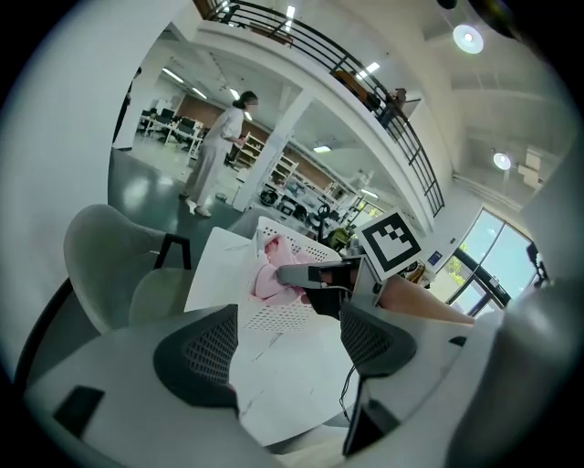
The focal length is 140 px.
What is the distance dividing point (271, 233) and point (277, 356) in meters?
0.357

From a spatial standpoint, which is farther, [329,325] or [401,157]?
[401,157]

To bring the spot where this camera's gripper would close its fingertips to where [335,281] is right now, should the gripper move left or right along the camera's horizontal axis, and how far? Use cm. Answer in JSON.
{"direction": "right", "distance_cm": 4.5}

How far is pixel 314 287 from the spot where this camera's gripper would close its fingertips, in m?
0.056

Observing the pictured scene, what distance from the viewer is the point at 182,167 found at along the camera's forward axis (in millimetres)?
2980

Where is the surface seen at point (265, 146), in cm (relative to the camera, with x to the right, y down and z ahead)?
(-41.8, -144.7, 201.1)

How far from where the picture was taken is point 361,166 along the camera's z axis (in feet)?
12.416

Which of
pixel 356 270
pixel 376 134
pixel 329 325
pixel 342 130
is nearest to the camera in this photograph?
pixel 356 270

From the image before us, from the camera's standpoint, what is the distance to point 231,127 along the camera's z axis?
1.338 m

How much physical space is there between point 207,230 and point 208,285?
61.56 inches

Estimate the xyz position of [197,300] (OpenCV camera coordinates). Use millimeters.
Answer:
(-240, 167, 298)

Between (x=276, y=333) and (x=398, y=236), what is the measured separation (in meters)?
0.399

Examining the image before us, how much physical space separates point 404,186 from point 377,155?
1188 mm

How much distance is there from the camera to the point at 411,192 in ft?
9.134

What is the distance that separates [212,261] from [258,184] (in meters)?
2.184

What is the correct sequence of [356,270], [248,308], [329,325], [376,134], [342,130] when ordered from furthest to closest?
[342,130], [376,134], [329,325], [248,308], [356,270]

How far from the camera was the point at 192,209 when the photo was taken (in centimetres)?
179.2

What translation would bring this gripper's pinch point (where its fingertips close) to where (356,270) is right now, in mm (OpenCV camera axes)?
(69, -13, 41)

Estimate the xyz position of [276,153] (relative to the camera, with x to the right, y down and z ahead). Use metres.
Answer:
(-0.246, -1.379, 2.110)

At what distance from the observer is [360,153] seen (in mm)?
3166

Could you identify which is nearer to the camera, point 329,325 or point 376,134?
point 329,325

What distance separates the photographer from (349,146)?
2.951 m

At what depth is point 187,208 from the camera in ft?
5.709

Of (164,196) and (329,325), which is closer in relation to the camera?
(329,325)

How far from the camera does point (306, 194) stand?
2638 mm

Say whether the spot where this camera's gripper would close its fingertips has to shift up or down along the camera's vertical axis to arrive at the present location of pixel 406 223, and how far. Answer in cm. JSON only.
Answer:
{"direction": "up", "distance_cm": 6.7}

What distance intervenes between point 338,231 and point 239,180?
4083mm
